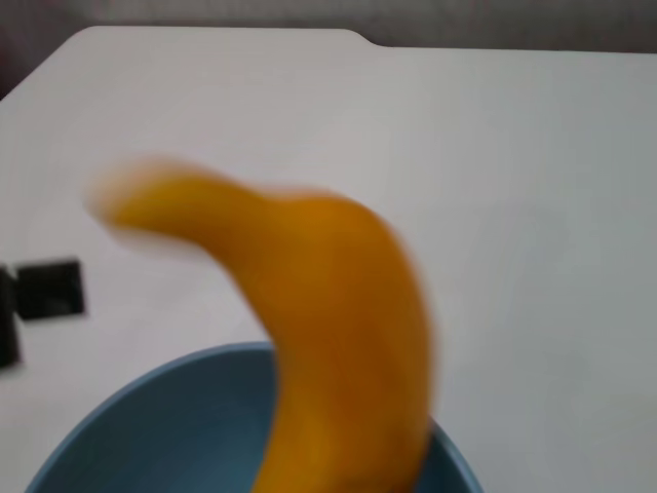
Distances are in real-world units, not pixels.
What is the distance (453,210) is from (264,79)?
261 millimetres

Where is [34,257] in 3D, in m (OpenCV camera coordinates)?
(-0.233, 0.007, 0.485)

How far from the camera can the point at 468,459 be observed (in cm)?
28.0

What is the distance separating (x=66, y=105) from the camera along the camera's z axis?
650 millimetres

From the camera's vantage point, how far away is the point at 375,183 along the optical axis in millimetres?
424

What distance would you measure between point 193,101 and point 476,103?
26.9 cm

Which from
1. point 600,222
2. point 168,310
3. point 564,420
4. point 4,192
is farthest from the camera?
point 4,192

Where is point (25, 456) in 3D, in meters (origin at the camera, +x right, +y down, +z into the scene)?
(-0.177, 0.119, 0.359)

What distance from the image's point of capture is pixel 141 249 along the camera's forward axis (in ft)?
1.49

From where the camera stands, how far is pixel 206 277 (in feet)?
1.35

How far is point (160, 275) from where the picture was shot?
1.403 feet

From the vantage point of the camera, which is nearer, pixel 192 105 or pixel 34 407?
pixel 34 407

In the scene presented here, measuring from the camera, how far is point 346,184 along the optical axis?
432 millimetres

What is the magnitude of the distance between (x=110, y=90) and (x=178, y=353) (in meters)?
0.38

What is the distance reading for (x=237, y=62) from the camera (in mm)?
605

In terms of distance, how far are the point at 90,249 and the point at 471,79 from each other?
12.31 inches

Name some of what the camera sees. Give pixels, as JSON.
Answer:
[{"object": "banana", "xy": [329, 339]}, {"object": "bowl", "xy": [154, 421]}]

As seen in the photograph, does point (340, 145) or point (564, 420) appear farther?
point (340, 145)
